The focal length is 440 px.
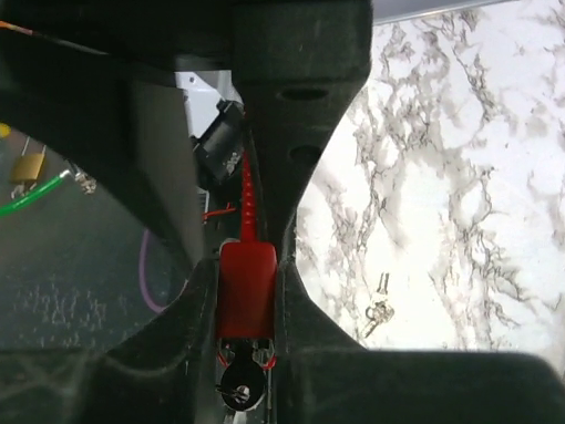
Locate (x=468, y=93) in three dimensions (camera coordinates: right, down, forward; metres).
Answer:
(0.225, -0.144, 0.530)

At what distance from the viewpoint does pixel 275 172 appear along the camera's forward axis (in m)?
0.116

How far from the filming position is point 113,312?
1.731ft

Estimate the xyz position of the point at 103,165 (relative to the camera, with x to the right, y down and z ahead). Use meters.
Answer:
(-0.046, -0.012, 0.110)

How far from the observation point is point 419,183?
497 millimetres

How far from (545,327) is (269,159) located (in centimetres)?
40.2

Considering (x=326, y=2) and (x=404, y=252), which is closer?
(x=326, y=2)

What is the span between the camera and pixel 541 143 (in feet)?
1.576

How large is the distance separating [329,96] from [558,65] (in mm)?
558

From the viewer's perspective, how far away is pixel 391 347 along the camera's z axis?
0.431 metres

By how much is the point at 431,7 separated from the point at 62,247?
24.77 inches

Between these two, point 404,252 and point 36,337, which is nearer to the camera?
point 404,252

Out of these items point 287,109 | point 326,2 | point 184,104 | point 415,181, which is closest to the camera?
point 326,2

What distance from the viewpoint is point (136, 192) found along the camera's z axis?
0.399 feet

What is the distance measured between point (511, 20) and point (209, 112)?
41.5cm

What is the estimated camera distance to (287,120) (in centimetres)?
9.2

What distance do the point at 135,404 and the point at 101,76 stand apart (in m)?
0.076

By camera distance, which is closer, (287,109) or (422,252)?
(287,109)

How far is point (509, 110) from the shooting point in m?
0.508

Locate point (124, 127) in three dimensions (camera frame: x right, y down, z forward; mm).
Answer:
(-38, -20, 105)

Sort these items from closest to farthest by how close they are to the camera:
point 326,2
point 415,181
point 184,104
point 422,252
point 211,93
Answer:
point 326,2
point 184,104
point 211,93
point 422,252
point 415,181

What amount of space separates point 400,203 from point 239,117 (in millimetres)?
203

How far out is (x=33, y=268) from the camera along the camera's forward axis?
0.589m
